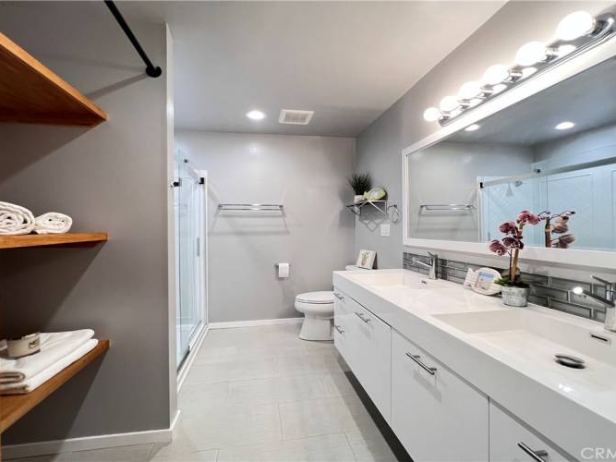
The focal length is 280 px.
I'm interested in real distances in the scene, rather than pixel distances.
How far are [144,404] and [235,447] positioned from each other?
0.56 metres

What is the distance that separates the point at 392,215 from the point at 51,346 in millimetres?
2461

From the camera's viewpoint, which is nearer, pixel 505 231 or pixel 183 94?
pixel 505 231

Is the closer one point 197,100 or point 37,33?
point 37,33

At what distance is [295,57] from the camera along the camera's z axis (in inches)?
73.0

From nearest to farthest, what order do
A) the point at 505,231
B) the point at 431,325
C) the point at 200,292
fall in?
the point at 431,325 < the point at 505,231 < the point at 200,292

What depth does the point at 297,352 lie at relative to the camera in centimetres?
264

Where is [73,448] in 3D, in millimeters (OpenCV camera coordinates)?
(-1249, 1157, 1481)

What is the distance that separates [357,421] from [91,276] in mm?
1742

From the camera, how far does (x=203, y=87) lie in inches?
87.7

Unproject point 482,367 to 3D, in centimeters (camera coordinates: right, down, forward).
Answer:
(51, 40, 81)

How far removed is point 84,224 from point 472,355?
1.85m

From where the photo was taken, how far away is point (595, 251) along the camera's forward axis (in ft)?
3.34

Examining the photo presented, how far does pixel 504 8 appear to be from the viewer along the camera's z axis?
1405 mm

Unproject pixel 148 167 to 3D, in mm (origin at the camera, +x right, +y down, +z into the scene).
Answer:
(-883, -350, 1536)

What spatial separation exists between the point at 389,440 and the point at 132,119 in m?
2.27

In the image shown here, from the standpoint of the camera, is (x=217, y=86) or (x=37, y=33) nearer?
(x=37, y=33)

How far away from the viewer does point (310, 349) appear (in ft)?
8.88

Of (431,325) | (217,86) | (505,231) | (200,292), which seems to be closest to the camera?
(431,325)

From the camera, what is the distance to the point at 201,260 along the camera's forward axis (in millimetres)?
3189

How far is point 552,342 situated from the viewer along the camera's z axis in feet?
3.46

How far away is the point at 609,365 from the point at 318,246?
2.76 m

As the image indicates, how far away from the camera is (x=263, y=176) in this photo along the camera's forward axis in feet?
11.0
